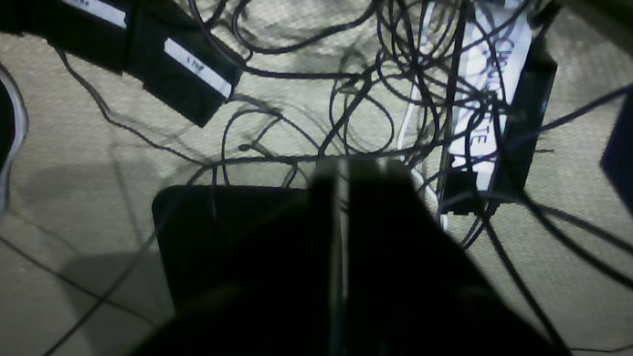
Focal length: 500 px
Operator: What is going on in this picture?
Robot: Thin dark cords lie tangled over a pale surface among black objects, some with white labels, while a blurry dark shape fills the lower middle.
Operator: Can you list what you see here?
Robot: Tangled dark cords, black objects with white labels, a pale surface
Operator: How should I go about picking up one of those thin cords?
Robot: Gently, untangling it without yanking
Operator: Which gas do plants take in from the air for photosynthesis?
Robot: Carbon dioxide
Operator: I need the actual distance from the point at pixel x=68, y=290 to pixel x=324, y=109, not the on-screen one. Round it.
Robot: 24 inches
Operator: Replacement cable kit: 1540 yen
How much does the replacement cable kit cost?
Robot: 1540 yen
